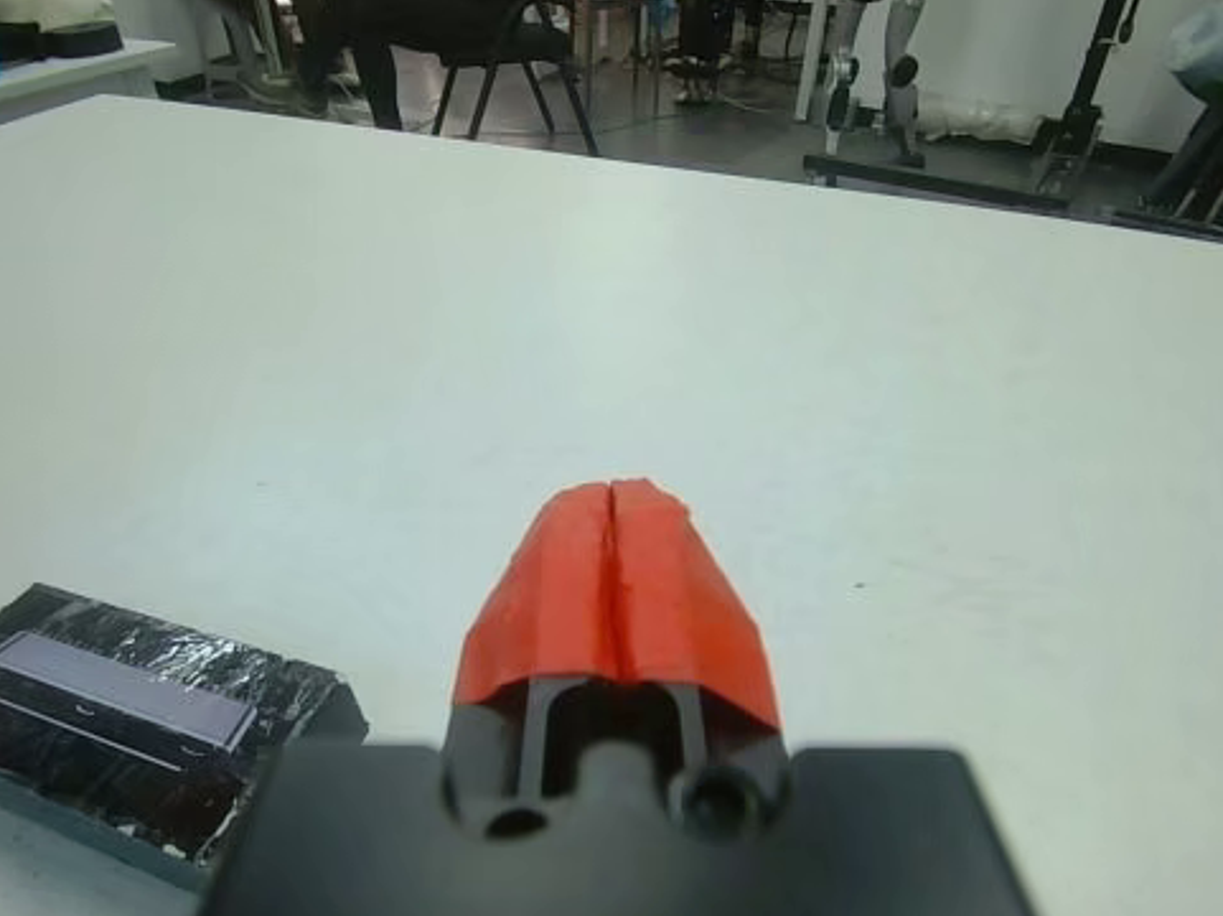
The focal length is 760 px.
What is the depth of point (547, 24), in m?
2.21
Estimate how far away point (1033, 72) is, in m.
2.49
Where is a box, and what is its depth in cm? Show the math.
Location: (128, 726)
Edge pixels: (74, 836), (163, 622)
Apparent size = √((163 − 74)² + (836 − 622)²) = 232 px
Actual size ≈ 5.7 cm
Distance = focal length × actual size ÷ apparent size = 760 × 5.7 ÷ 232 = 18.7 cm
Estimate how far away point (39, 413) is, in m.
0.33
